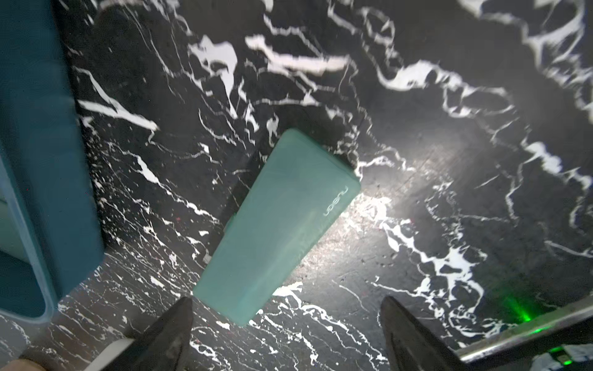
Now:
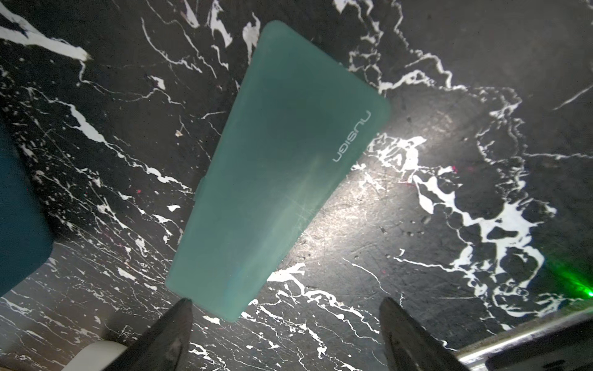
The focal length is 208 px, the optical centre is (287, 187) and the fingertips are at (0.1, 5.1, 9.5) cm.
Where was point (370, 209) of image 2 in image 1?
[352, 245]
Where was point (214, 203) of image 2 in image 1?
[239, 238]
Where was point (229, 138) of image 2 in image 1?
[253, 195]
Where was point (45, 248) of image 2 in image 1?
[99, 257]
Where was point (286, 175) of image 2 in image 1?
[290, 222]
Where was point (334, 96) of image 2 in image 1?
[324, 176]
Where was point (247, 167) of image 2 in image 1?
[264, 214]
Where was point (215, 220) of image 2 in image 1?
[237, 247]
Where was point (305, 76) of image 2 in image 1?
[306, 163]
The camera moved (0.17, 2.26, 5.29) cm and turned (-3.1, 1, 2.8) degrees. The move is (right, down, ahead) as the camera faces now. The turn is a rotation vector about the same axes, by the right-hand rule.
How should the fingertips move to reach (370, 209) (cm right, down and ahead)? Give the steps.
In image 1: (352, 245)
Lens distortion: small, but non-square pixels can throw off triangulation
Depth ≈ 14.6 cm
Right of the camera = (x - centre x) × depth / focal length = (370 - 287) × 14.6 / 208 = 5.8 cm
Down from the camera = (y - centre y) × depth / focal length = (209 - 187) × 14.6 / 208 = 1.5 cm
Offset = (right, down, depth) - fingertips = (5.8, 1.5, 14.6) - (0.1, 5.1, 9.5) = (5.7, -3.6, 5.1) cm
Is that point where the fingertips would close? no
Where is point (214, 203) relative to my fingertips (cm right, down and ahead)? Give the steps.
In image 1: (239, 238)
Lens distortion: small, but non-square pixels can throw off triangulation
Depth ≈ 13.4 cm
Right of the camera = (x - centre x) × depth / focal length = (214 - 287) × 13.4 / 208 = -4.7 cm
Down from the camera = (y - centre y) × depth / focal length = (203 - 187) × 13.4 / 208 = 1.0 cm
Offset = (right, down, depth) - fingertips = (-4.7, 1.0, 13.4) - (0.1, 5.1, 9.5) = (-4.8, -4.1, 3.9) cm
Is that point where the fingertips would close? no
